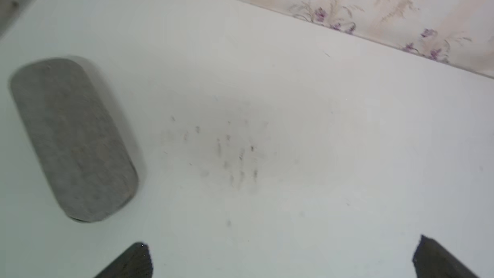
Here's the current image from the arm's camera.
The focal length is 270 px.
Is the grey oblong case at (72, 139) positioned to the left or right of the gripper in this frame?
Should be left.
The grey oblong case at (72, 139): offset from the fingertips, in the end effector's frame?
The gripper should go 196mm left, 53mm down and 145mm forward.
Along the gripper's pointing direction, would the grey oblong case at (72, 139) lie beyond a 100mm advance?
yes
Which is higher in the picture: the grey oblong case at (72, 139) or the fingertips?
The grey oblong case at (72, 139) is higher in the picture.
